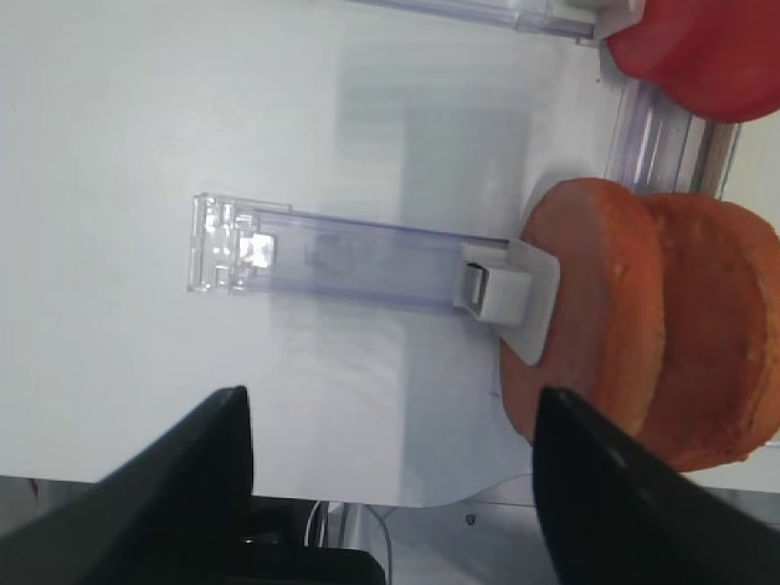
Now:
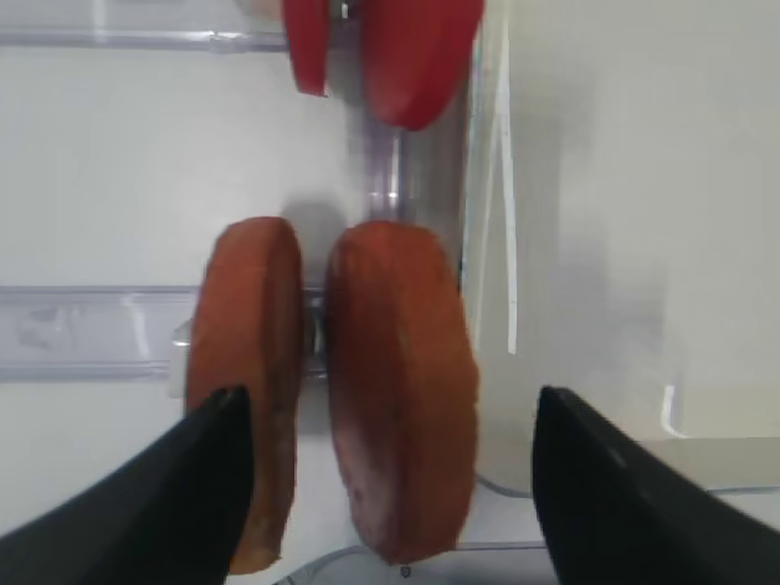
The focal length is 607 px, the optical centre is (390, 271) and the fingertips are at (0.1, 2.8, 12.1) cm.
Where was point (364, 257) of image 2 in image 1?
[697, 221]
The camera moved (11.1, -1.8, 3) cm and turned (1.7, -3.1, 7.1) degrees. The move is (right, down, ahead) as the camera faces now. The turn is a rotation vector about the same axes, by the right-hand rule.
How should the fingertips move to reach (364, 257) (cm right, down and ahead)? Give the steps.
Same point in image 1: (697, 221)
Lens distortion: small
With the camera's turn undone = (697, 221) rotated by (-1.7, 3.1, -7.1) degrees = (731, 197)
Shift in x = 731 - 364 = 367 px
Pixels from centre = 731 - 390 = 341 px
Depth = (focal length * move right - pixels from centre * move ahead) / shift = (607 * 11.1 - 341 * 3) / 367 = (6737.7 - 1023) / 367 = 5714.7 / 367 = 15.6 cm
Right of the camera = (x - centre x) * depth / focal length = (364 - 390) * 15.6 / 607 = -0.7 cm
Down from the camera = (y - centre y) * depth / focal length = (257 - 271) * 15.6 / 607 = -0.4 cm
From the fingertips = (right, down, depth) - fingertips = (-0.7, -0.4, 15.6) - (0.1, 2.8, 12.1) = (-0.8, -3.2, 3.5) cm
Would closing now pinch that exact spot? no
